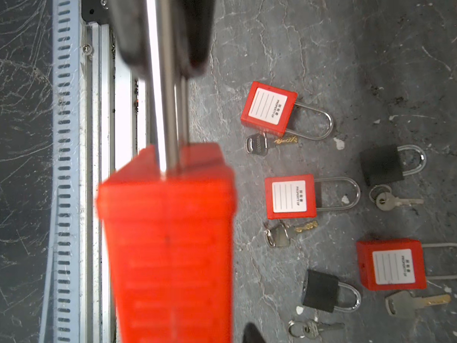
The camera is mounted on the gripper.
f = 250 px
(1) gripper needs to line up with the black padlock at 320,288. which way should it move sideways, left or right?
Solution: Right
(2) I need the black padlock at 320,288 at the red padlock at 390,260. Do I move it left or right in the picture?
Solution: Right
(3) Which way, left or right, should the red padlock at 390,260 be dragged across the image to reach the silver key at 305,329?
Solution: Left
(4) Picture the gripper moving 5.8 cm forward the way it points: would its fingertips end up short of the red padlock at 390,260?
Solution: Yep
